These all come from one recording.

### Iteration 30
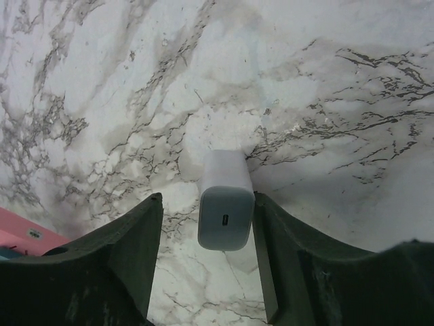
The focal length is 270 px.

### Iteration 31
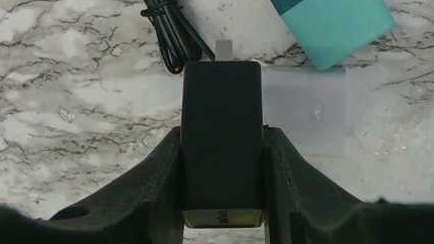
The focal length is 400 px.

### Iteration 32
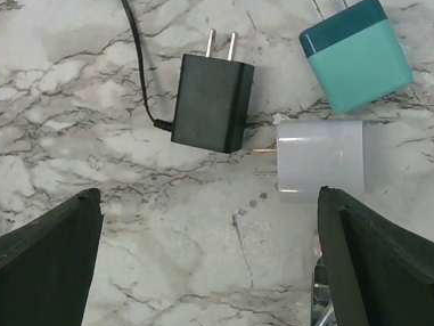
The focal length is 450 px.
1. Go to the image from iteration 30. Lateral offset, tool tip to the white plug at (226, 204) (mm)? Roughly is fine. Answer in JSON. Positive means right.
{"right_mm": 9}
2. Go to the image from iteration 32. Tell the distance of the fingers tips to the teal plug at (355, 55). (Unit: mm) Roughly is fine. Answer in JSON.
{"value_mm": 106}
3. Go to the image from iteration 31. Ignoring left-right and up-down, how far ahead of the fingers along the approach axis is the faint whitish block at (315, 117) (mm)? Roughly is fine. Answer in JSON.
{"value_mm": 27}
